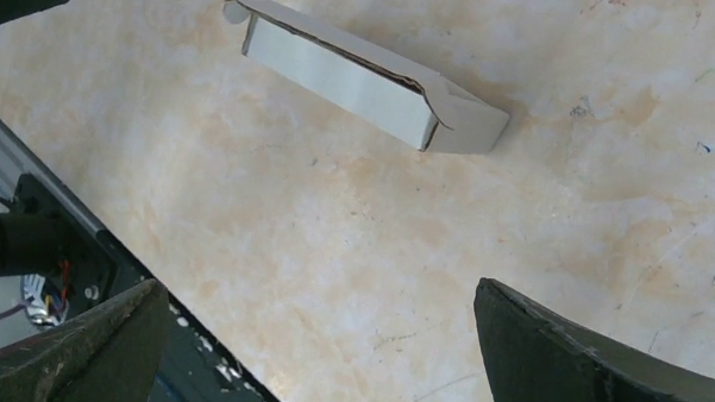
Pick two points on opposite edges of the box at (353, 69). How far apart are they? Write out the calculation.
Actual size ~ 16.2 cm
Edge pixels: (227, 1), (493, 146)
Size in the image = sqrt((493 - 227)**2 + (146 - 1)**2) = 303 px
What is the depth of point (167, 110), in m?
0.448
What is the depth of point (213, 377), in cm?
41.3
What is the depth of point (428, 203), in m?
0.312
